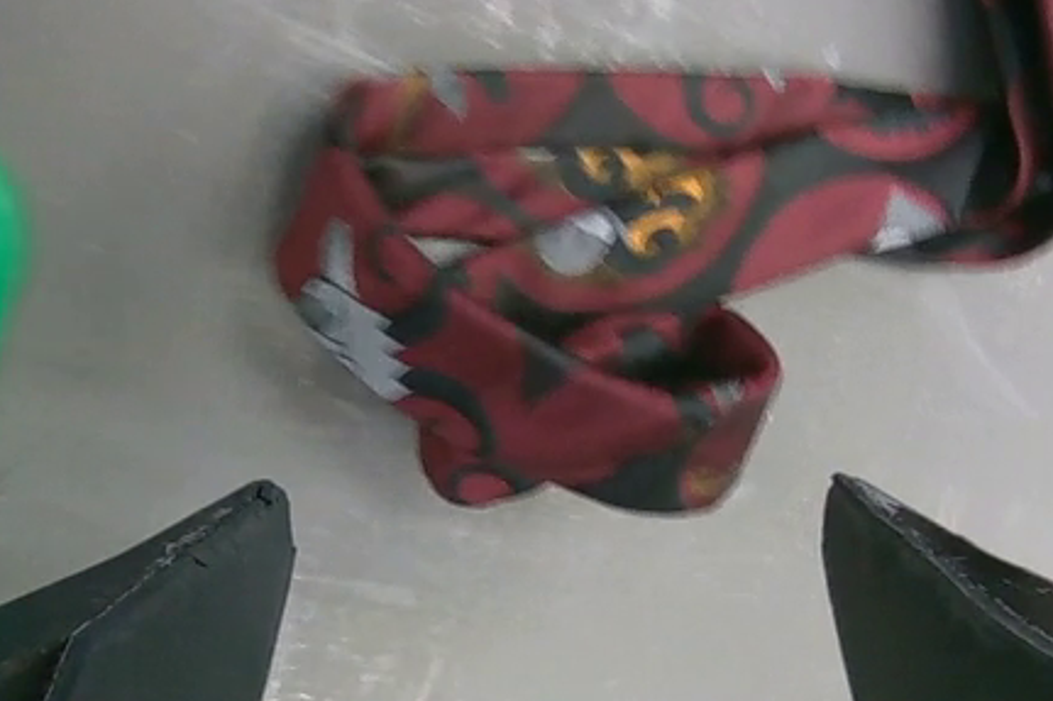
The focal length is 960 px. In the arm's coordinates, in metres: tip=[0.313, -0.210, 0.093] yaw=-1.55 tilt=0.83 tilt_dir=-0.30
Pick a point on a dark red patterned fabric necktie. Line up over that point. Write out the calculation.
Dark red patterned fabric necktie: pixel (516, 247)
Where the gripper would land: (498, 468)
Gap right in the image ≈ 0.015 m
Gap up in the image ≈ 0.043 m
Image right, in the arm's axes = (cos(yaw), sin(yaw)) = (cos(-1.55), sin(-1.55)) = (0.021, -1.000)
Image up, in the arm's axes = (-sin(yaw), cos(yaw)) = (1.000, 0.021)
Move = gap right × image right + gap up × image up = 0.015 × (0.021, -1.000) + 0.043 × (1.000, 0.021) = (0.043, -0.014) m
Goal = tip + move = (0.313, -0.210) + (0.043, -0.014) = (0.356, -0.224) m
Length of the move = √(0.043² + (-0.014)²) = 0.045 m
Lined up already (within 0.02 m)? 0.045 ≥ 0.02, so no
